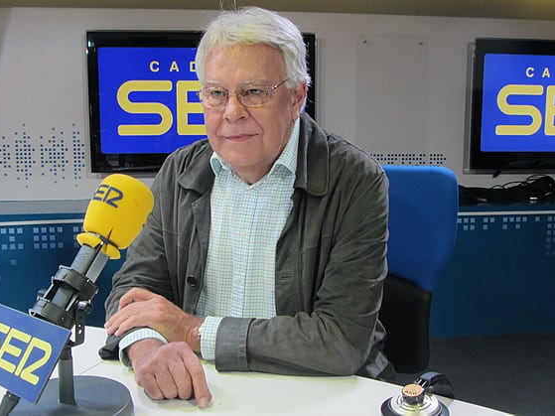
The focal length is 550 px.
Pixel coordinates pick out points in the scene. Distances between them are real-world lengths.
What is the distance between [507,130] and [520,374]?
141 centimetres

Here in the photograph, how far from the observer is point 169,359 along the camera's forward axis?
940 mm

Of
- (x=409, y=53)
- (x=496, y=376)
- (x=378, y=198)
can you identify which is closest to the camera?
(x=378, y=198)

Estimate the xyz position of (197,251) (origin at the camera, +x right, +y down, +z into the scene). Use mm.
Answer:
(-191, 104, 1306)

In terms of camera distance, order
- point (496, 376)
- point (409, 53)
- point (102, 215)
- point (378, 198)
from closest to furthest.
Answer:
point (102, 215)
point (378, 198)
point (496, 376)
point (409, 53)

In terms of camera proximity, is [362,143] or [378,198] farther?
[362,143]

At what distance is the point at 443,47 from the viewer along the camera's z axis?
321 cm

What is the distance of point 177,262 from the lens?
133 cm

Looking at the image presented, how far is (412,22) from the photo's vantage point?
3178 millimetres

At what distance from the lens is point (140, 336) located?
3.48 ft

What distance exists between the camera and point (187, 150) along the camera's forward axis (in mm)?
1452

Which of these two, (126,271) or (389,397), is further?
(126,271)

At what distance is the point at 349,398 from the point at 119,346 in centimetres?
45

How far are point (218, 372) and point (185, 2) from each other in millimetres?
2374

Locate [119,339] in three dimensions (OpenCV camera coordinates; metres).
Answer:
(-0.31, 0.26, 1.08)

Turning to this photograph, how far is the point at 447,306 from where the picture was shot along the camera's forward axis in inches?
117

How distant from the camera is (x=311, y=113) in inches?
125

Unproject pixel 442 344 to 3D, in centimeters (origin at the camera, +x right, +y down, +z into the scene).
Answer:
(94, 77, 308)

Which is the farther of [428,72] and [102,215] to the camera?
[428,72]

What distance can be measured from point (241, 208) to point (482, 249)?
2.03 m

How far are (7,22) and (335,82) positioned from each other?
1.81 metres

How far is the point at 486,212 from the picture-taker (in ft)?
9.52

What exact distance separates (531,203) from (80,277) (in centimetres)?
279
